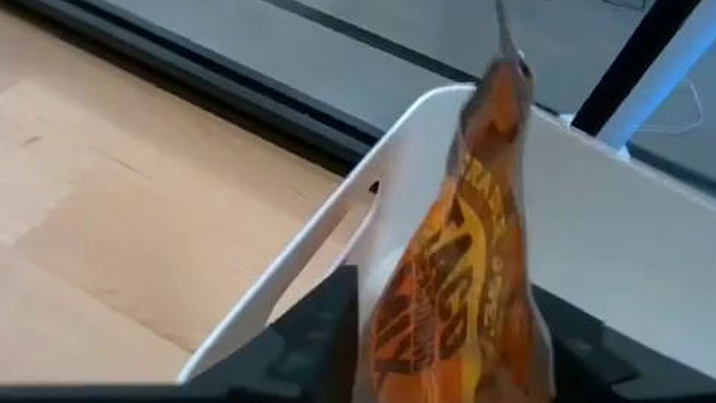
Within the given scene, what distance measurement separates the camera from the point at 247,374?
0.201 ft

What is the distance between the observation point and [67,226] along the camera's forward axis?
0.633 ft

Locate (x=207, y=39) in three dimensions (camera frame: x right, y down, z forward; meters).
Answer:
(-0.489, -0.529, 1.604)

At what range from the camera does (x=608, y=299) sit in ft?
0.55

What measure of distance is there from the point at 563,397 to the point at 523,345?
1.1cm

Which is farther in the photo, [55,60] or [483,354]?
[55,60]

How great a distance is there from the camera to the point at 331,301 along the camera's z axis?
8.7cm

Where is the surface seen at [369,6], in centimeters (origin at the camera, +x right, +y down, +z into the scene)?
(4.7, -74.5, 187.3)

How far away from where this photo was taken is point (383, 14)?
1849mm

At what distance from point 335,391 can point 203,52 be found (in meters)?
0.21

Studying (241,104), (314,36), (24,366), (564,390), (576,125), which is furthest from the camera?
(314,36)

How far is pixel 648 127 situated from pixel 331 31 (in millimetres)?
1172

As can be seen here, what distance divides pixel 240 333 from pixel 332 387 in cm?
3.4

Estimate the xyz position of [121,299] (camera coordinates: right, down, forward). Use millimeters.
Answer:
(-87, 36, 178)

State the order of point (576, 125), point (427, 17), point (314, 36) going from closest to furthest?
point (576, 125) < point (314, 36) < point (427, 17)

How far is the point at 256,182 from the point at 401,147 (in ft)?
0.32

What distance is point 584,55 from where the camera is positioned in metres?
1.89

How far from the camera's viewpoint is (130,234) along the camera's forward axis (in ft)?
0.64

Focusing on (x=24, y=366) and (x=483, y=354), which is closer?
(x=483, y=354)

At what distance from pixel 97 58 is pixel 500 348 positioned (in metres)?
0.25

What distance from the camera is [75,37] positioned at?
9.93 inches

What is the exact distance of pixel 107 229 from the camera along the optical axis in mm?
195

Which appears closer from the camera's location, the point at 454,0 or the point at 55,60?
the point at 55,60
